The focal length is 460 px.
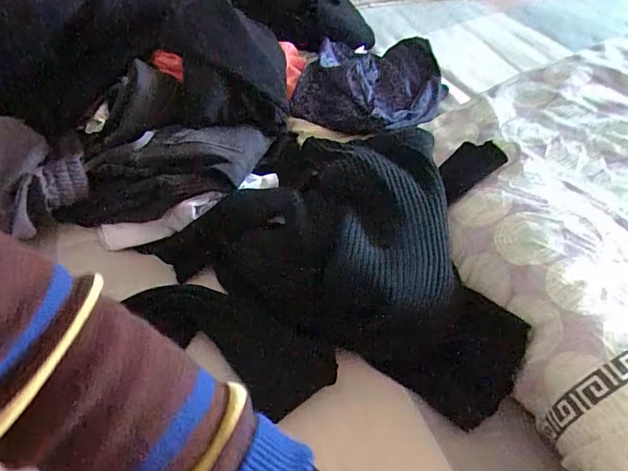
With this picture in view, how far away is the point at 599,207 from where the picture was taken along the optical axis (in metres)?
0.44

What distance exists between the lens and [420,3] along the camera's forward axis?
42.34 inches

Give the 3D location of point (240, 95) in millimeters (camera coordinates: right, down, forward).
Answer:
(-100, -191, 627)

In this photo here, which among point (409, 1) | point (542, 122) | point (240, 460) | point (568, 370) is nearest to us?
point (240, 460)

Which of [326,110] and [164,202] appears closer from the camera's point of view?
[164,202]

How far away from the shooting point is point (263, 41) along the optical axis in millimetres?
713

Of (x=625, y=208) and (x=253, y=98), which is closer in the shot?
(x=625, y=208)

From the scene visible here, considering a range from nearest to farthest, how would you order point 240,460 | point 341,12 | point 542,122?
point 240,460 < point 542,122 < point 341,12

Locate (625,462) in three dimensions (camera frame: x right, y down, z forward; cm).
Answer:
(21.4, 15.6, 31.6)

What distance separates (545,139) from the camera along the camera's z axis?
0.52m

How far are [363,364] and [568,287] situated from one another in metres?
0.20

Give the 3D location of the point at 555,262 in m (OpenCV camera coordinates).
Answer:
(0.211, 0.024, 0.404)

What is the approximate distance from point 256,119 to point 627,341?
1.658 feet

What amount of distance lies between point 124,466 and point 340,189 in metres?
0.36

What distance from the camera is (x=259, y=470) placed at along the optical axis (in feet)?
0.78

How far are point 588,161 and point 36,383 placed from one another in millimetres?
521

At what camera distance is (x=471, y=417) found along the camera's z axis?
0.42 m

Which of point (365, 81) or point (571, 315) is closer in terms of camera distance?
point (571, 315)

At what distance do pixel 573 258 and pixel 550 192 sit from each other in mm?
84

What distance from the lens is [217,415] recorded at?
0.24m

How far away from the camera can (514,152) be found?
50.9cm

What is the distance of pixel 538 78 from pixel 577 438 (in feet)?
1.52

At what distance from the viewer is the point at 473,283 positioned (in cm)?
44.7
